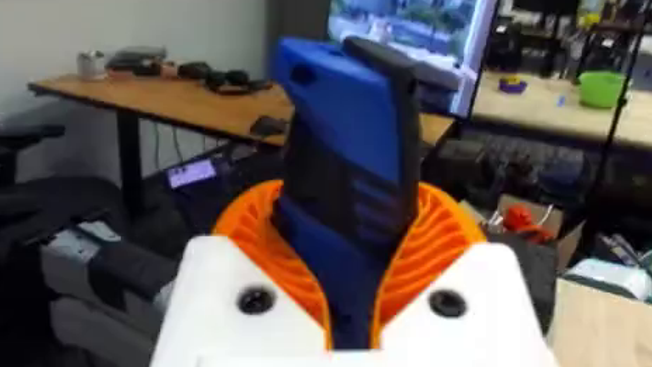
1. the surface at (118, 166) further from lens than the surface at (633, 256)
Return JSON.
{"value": true}
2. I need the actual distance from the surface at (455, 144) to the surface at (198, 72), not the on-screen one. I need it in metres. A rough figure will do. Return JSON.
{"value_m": 1.5}
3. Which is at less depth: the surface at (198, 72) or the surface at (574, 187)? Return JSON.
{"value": "surface at (198, 72)"}
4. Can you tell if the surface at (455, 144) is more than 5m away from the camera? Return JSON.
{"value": false}
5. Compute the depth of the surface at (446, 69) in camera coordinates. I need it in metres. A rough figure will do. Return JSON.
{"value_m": 1.5}
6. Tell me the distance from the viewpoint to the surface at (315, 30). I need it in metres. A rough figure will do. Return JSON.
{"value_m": 3.2}
